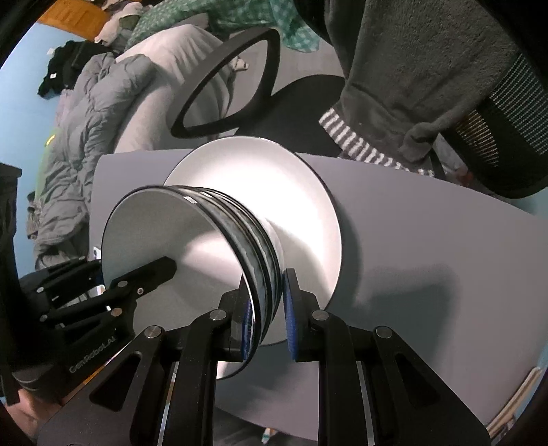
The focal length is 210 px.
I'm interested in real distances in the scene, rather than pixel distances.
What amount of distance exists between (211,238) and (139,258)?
0.055 metres

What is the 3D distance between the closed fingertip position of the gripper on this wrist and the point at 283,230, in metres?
0.044

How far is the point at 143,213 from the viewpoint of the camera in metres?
0.112

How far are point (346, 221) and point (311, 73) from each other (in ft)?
3.124

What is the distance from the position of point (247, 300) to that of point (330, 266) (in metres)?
0.073

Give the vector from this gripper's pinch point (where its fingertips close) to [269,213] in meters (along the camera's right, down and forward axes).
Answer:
(0.001, -0.044, 0.034)

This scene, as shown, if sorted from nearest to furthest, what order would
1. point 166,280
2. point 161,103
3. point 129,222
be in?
point 129,222 < point 166,280 < point 161,103

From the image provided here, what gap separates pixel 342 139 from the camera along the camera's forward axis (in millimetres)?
347

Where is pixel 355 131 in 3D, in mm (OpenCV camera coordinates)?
(162, -165, 334)

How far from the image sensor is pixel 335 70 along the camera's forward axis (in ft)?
2.471

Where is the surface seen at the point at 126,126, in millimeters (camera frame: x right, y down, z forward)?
(-538, -369, 620)

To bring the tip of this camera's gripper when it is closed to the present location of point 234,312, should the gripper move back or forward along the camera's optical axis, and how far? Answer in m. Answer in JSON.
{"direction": "back", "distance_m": 0.047}

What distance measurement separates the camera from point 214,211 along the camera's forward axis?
92 mm

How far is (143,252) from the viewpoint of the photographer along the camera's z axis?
127 millimetres

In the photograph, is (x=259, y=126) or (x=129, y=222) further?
(x=259, y=126)

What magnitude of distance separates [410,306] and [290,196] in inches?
5.88

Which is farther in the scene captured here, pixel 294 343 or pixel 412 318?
pixel 412 318

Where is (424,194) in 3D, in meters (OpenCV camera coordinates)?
(0.136, -0.024, 0.142)

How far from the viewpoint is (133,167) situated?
26.3 centimetres

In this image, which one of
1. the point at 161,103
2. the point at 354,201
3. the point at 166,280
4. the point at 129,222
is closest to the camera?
the point at 129,222

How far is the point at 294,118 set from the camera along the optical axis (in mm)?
386

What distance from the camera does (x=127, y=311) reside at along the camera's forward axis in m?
0.090

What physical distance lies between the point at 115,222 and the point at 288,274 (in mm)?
108

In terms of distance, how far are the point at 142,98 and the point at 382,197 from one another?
82.7cm

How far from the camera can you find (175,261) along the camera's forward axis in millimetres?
146

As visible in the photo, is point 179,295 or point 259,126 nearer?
point 179,295

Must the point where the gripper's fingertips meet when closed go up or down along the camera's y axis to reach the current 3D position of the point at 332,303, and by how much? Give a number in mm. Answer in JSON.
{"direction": "down", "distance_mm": 37}
